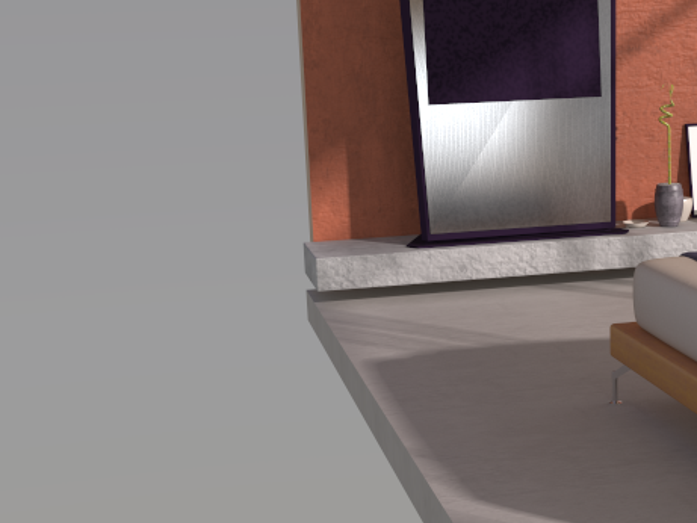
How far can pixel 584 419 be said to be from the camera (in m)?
4.84

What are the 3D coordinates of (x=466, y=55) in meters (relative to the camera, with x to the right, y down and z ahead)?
(0.63, -1.10, 7.12)

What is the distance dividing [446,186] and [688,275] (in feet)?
9.19

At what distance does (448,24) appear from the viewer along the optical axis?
709 cm

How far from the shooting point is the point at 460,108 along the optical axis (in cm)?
715

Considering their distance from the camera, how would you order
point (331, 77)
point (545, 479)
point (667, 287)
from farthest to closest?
point (331, 77)
point (667, 287)
point (545, 479)

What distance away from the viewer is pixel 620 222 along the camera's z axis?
7749 mm

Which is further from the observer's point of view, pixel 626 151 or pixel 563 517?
pixel 626 151

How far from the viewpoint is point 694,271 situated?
179 inches

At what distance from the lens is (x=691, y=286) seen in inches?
171

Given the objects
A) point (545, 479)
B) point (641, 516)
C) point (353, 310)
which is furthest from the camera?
point (353, 310)

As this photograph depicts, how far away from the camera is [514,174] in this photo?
722cm

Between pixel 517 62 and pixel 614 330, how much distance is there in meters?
2.60

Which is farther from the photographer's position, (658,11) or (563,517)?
(658,11)

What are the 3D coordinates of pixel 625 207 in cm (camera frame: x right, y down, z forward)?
(164, -32, 783)

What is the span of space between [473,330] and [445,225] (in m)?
0.96

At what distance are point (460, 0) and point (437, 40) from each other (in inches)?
9.5

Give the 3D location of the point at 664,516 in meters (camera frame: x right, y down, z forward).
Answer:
(0.92, 0.74, 3.84)

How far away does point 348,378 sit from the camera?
19.8 feet

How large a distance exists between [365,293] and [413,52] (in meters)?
1.35

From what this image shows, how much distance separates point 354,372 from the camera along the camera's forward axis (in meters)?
5.83

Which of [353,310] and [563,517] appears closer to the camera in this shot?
[563,517]

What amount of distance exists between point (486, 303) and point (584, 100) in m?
1.25
